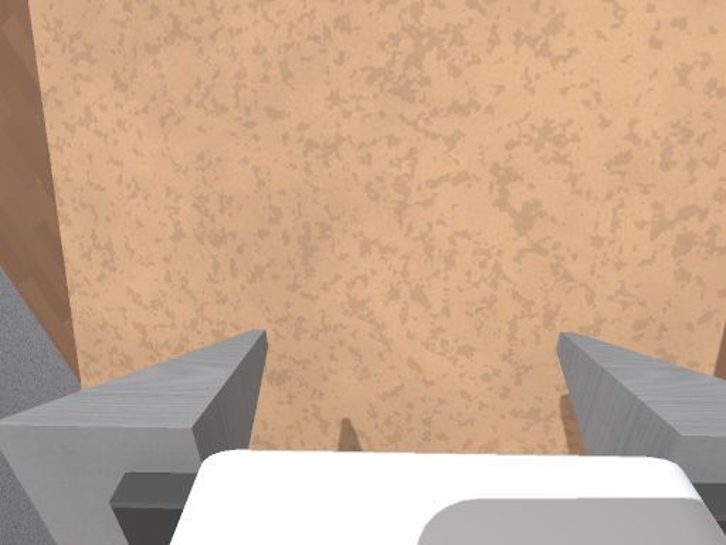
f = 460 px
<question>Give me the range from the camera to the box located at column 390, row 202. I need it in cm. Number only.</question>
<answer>14.0</answer>
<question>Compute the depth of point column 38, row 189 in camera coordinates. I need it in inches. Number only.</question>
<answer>8.1</answer>
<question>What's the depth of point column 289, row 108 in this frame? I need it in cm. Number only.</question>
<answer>14.1</answer>
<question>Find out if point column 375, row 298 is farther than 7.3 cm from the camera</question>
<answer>yes</answer>
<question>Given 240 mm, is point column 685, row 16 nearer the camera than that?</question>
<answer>yes</answer>
